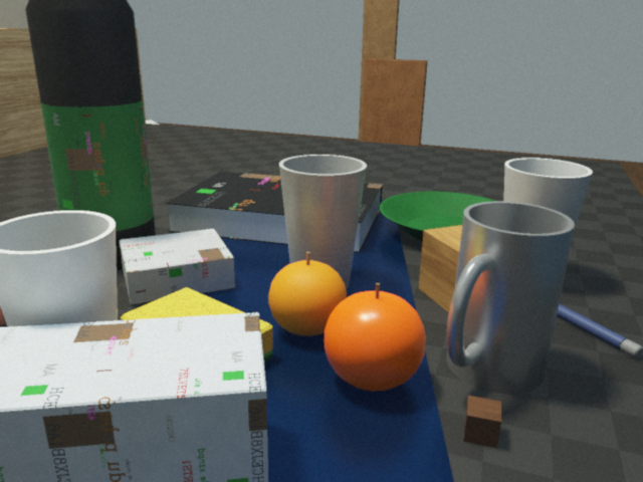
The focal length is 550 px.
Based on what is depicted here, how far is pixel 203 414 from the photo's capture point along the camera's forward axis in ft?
0.787

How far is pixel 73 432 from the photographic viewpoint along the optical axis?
23.3cm

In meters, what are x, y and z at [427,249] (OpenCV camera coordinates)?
(0.093, 0.007, 0.485)

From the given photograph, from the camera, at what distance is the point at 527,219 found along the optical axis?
0.382 meters

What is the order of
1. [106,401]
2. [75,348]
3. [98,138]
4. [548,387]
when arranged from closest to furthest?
1. [106,401]
2. [75,348]
3. [548,387]
4. [98,138]

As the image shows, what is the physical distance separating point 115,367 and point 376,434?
15.5 centimetres

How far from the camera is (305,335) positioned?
1.358 ft

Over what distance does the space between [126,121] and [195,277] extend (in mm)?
156

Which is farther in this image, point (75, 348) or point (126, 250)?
point (126, 250)

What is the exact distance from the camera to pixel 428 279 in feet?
1.606

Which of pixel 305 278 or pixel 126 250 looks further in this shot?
pixel 126 250

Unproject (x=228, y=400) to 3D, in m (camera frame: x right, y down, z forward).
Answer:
(-0.040, 0.069, 0.239)

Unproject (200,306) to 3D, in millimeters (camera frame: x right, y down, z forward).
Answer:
(-89, 48, 407)

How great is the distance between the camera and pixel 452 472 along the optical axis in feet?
0.981

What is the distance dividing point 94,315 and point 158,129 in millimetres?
1011

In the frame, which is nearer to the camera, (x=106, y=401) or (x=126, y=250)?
(x=106, y=401)

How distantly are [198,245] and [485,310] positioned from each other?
273mm

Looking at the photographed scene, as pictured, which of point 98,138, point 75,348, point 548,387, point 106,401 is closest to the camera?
point 106,401

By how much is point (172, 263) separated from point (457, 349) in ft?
0.836

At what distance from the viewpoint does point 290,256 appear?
1.604 ft

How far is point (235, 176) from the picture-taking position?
731 mm

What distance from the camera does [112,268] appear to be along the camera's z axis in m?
0.314

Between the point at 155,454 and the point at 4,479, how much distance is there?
0.063 meters
